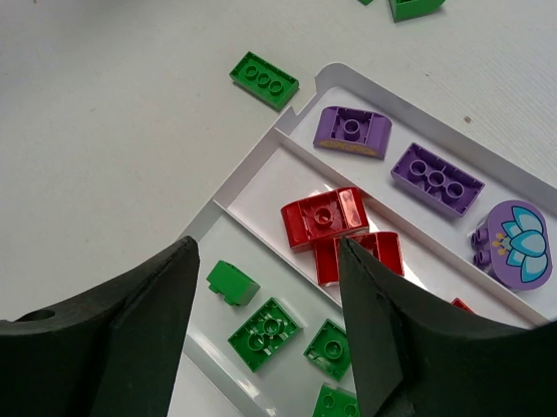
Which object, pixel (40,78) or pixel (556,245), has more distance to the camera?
pixel (40,78)
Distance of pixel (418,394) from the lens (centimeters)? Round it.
7
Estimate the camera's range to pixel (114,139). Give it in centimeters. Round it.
41
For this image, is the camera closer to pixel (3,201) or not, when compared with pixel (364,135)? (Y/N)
N
